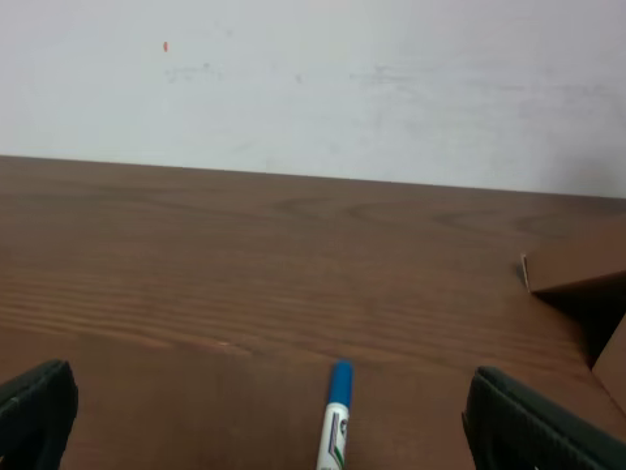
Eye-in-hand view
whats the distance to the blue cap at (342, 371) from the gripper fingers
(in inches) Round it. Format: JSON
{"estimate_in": 9}
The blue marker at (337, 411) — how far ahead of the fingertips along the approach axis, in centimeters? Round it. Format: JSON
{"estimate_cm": 12}
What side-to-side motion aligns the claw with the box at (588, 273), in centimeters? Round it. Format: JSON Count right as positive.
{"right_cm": 25}
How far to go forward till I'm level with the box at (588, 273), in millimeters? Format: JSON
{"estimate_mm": 209}
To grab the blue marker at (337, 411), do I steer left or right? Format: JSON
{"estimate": "right"}
